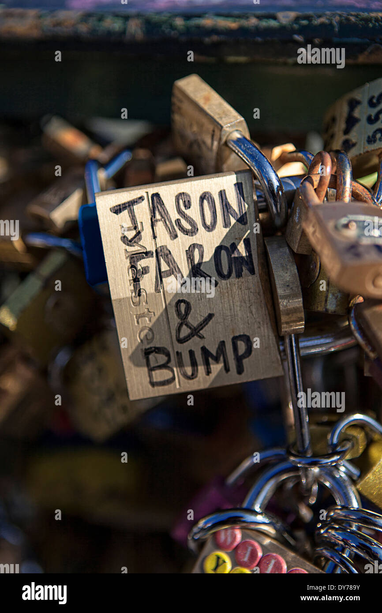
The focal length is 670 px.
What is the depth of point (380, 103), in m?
0.18
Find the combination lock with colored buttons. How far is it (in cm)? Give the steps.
Position in the image: (249, 555)
Endpoints: (202, 550), (321, 570)
Apparent size = sqrt((321 - 202)^2 + (570 - 550)^2) = 121 px
Real size ≈ 3.1 cm
Distance from the camera = focal length * real size / apparent size = 670 * 3.1 / 121 = 17.2 cm
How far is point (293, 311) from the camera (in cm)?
15.9
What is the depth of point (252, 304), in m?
0.17
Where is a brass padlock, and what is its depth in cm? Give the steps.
Position in the image: (184, 282)
Endpoints: (171, 182), (206, 386)
Apparent size = sqrt((206 - 171)^2 + (386 - 182)^2) = 207 px
Real size ≈ 5.2 cm
Distance from the camera = focal length * real size / apparent size = 670 * 5.2 / 207 = 16.8 cm
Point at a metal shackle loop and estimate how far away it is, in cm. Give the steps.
Position in the image: (293, 472)
Endpoints: (252, 486), (352, 484)
Apparent size = sqrt((352 - 252)^2 + (486 - 484)^2) = 100 px
Real size ≈ 2.6 cm
Distance from the camera = focal length * real size / apparent size = 670 * 2.6 / 100 = 17.4 cm
